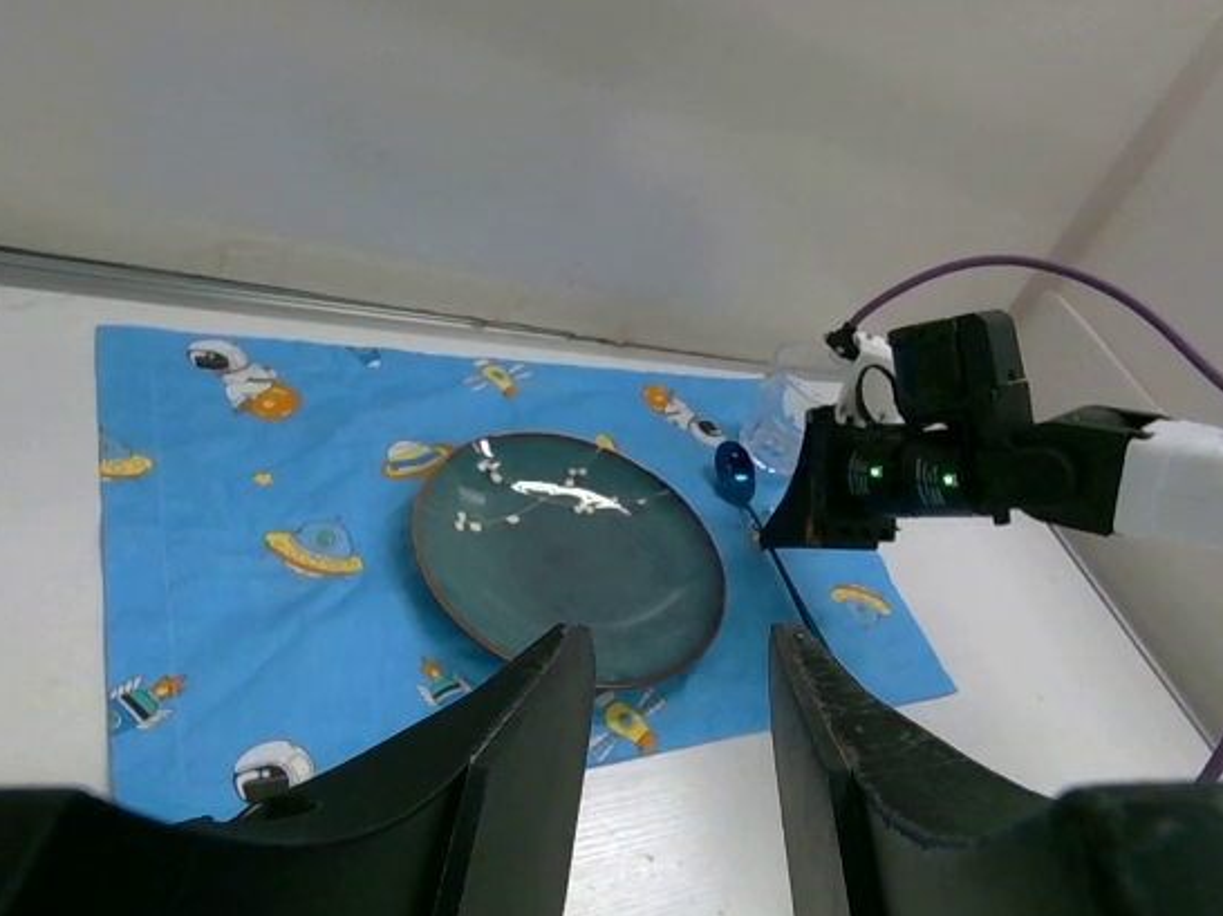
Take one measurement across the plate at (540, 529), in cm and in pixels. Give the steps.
Actual span ≈ 21.2 cm
Edge pixels: (416, 510), (724, 603)
Apparent span = √((724 − 416)² + (603 − 510)²) = 322 px
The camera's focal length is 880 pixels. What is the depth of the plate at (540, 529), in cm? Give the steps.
Distance from the camera = focal length × actual span ÷ apparent span = 880 × 21.2 ÷ 322 = 57.9 cm
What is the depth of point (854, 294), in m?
0.896
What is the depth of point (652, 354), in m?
0.828
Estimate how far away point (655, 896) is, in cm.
47.2
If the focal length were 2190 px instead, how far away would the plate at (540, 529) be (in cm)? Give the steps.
Distance from the camera = focal length × actual span ÷ apparent span = 2190 × 21.2 ÷ 322 = 144.2 cm
